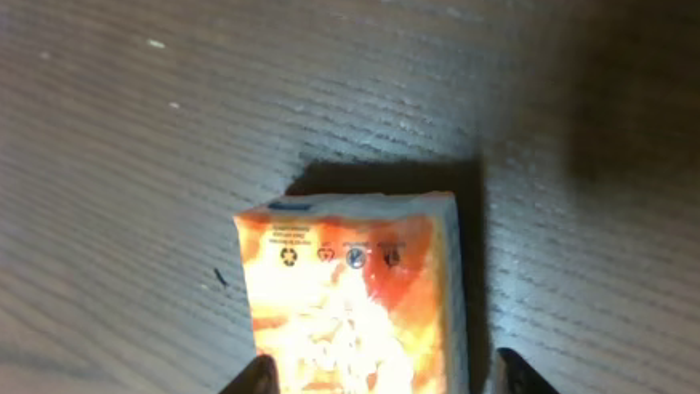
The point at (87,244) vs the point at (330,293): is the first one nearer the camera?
No
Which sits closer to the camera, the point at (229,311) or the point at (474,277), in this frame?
The point at (474,277)
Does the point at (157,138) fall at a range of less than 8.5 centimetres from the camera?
No
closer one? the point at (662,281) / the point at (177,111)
The point at (662,281)
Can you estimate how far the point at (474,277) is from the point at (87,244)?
13.5 centimetres
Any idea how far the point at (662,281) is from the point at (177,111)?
13.9 centimetres
